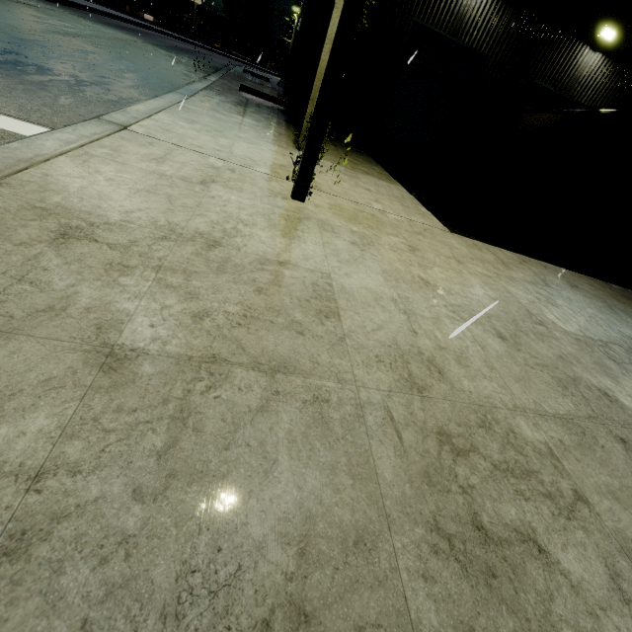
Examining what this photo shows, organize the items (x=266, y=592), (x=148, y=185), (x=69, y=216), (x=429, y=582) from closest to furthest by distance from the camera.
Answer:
1. (x=266, y=592)
2. (x=429, y=582)
3. (x=69, y=216)
4. (x=148, y=185)

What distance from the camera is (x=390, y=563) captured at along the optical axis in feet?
3.78

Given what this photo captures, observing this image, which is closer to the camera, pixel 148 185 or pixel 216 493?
pixel 216 493

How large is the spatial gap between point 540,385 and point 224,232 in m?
2.85

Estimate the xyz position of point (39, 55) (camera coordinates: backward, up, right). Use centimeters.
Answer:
(-695, 573, -609)

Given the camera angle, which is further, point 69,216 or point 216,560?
point 69,216

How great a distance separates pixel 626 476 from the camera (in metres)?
1.95

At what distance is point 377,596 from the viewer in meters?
1.06

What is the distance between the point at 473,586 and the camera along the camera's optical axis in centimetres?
118

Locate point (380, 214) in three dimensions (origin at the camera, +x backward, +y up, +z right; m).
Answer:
(-4.82, 1.55, 0.99)

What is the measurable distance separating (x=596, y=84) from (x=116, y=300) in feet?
56.6

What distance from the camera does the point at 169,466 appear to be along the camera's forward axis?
1.17 metres

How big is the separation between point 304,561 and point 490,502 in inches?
37.7

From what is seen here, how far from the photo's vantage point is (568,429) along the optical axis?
7.00ft

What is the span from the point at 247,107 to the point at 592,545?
11.2 m

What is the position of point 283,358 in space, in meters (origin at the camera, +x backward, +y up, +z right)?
(-1.79, -0.24, -0.18)

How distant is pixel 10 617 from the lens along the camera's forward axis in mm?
786

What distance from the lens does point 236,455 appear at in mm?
1277

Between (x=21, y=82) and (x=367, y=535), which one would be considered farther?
(x=21, y=82)

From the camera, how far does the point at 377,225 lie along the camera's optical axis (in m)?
4.34

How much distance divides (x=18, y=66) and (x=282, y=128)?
205 inches

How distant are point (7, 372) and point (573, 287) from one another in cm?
669

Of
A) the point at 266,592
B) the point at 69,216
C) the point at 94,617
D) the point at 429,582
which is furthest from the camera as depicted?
the point at 69,216
